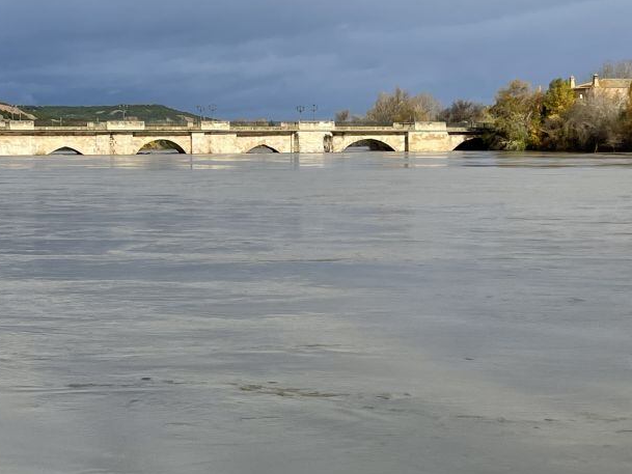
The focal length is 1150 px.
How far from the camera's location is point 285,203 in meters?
39.0

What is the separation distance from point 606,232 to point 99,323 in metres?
15.7

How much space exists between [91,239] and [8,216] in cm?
874

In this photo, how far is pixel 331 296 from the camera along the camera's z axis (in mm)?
15148

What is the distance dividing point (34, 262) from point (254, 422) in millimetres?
11952

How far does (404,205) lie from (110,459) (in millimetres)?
30463

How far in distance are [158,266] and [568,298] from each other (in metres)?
7.06

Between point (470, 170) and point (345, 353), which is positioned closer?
point (345, 353)

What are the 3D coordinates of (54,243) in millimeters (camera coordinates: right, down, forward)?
(-5376, 126, 23335)

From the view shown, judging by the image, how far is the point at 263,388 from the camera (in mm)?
9355

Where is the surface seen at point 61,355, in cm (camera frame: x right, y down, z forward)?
(-240, 112, 1071)

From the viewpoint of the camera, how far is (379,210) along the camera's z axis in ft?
115

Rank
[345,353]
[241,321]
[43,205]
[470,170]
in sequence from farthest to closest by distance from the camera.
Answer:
[470,170]
[43,205]
[241,321]
[345,353]

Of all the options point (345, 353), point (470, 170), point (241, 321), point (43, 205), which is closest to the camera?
point (345, 353)

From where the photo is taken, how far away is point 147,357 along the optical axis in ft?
34.9

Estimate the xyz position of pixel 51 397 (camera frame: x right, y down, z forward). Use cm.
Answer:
(-208, 126, 888)

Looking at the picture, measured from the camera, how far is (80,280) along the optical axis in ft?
55.2

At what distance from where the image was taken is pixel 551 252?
69.8 feet

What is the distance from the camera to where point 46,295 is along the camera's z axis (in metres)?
15.1

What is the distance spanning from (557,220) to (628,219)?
1718mm

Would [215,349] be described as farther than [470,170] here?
No

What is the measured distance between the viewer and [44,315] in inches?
520

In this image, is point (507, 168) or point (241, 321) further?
point (507, 168)
